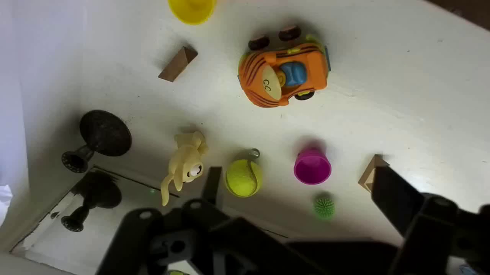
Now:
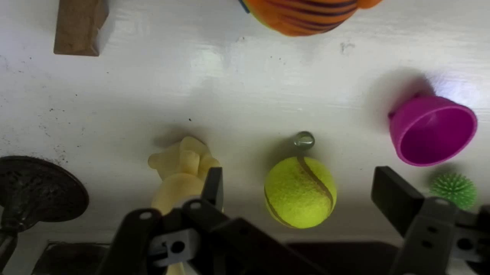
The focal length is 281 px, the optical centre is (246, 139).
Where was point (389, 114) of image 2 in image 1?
[298, 154]
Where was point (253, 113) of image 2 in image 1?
[233, 130]
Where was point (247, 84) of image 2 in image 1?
[234, 116]
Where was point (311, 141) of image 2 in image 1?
[258, 155]
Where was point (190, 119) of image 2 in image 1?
[202, 123]
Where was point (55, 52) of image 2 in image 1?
[158, 76]
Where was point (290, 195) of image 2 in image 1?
[236, 175]
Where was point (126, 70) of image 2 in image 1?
[182, 91]
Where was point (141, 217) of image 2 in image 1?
on the gripper
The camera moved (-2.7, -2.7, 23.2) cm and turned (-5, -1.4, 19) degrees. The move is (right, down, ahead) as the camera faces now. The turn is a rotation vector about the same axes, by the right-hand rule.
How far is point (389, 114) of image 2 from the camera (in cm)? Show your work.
Match in image 1: (298, 154)
Lens distortion: small
Corrected for the turn = (298, 154) rotated by (5, 1.4, -19) degrees = (303, 111)
Parallax in x = 303 - 389 = -86 px
Pixels from centre = 303 - 246 = 57 px
Depth = (focal length * move right - pixels from centre * move ahead) / parallax = (281 * (-2.7) - 57 * 23.2) / (-86) = (-758.7 - 1322.4) / (-86) = -2081.1 / (-86) = 24.2 cm
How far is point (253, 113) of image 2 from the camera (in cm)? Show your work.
Match in image 1: (233, 130)
Lens distortion: small
Corrected for the turn = (233, 130) rotated by (5, 1.4, -19) degrees = (233, 109)
Parallax in x = 233 - 253 = -20 px
Pixels from centre = 233 - 246 = -13 px
Depth = (focal length * move right - pixels from centre * move ahead) / parallax = (281 * (-2.7) - (-13) * 23.2) / (-20) = (-758.7 - (-301.6)) / (-20) = -457.1 / (-20) = 22.9 cm
